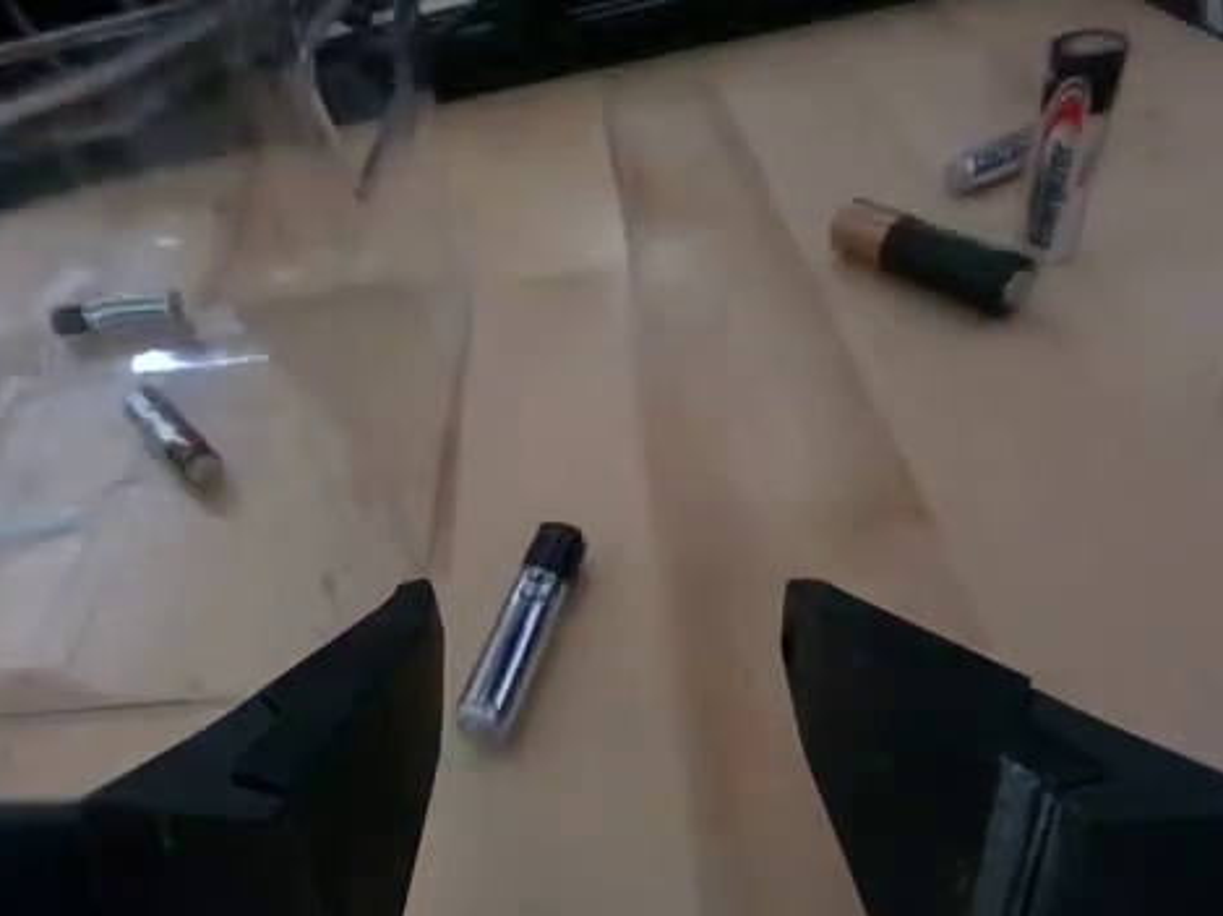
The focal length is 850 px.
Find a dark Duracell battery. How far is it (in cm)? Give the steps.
Position in the image: (940, 259)
Opposite edges: (834, 225), (1026, 292)
Apparent span = sqrt((1026 - 834)**2 + (292 - 225)**2) = 203 px
Real span ~ 5.2 cm
Depth = focal length * real span / apparent span = 850 * 5.2 / 203 = 21.8 cm
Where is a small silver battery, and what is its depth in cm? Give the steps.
Position in the image: (499, 682)
Opposite edges: (476, 736), (571, 528)
Apparent span = sqrt((571 - 476)**2 + (736 - 528)**2) = 229 px
Real span ~ 4.2 cm
Depth = focal length * real span / apparent span = 850 * 4.2 / 229 = 15.6 cm
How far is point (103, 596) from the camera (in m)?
0.188
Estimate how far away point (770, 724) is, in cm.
13.4
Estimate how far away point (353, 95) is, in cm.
37.3
